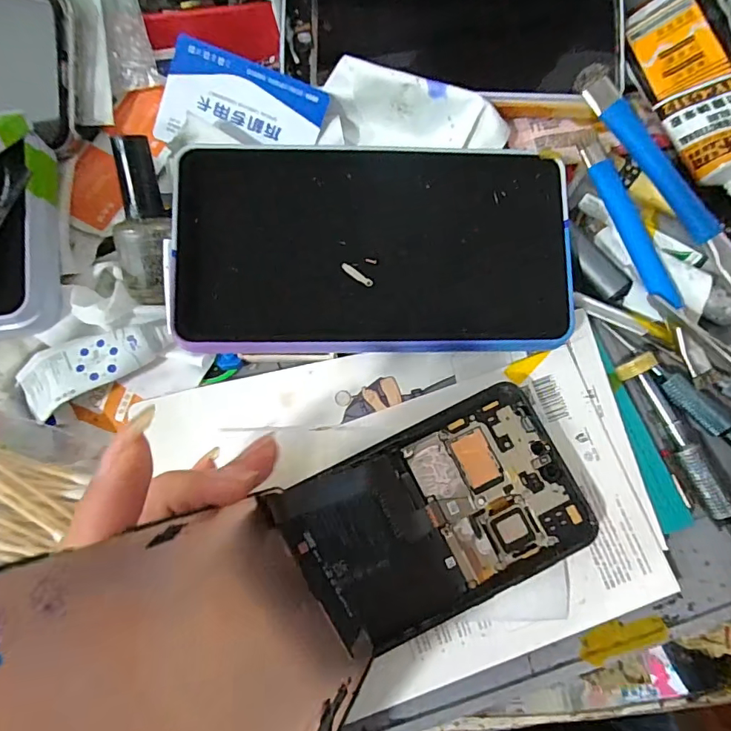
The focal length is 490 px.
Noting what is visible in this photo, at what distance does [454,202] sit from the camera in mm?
241

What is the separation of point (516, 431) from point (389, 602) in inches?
3.64

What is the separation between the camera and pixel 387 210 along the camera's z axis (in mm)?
242

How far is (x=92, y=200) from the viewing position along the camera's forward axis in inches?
10.39

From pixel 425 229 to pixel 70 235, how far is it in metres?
0.18

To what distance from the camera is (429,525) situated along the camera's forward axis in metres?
0.21

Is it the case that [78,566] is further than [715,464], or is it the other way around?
[715,464]

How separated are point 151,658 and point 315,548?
9.8 cm

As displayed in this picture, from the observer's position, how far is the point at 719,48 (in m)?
0.24

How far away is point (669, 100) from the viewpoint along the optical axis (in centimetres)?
25.3

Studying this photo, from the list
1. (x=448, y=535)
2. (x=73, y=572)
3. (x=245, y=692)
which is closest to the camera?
(x=73, y=572)

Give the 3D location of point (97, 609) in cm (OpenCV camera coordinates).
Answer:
(-5.6, 5.1, 10.1)

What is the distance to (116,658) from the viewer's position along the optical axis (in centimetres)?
10.0

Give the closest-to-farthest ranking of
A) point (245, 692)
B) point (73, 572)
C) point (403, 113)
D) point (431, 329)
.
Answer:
point (73, 572) → point (245, 692) → point (431, 329) → point (403, 113)

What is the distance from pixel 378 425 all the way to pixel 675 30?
25.9 cm

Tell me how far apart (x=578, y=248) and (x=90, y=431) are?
26.5 cm

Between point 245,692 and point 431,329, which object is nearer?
point 245,692

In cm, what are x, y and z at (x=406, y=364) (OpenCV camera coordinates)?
(2.1, -0.1, 24.6)

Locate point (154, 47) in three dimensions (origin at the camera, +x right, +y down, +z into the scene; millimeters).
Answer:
(-116, -175, 267)

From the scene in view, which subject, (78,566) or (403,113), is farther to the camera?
(403,113)

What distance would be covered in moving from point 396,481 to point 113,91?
0.853 feet

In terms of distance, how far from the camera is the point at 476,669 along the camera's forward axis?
21.0 centimetres

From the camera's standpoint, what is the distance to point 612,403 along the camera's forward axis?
0.784 feet
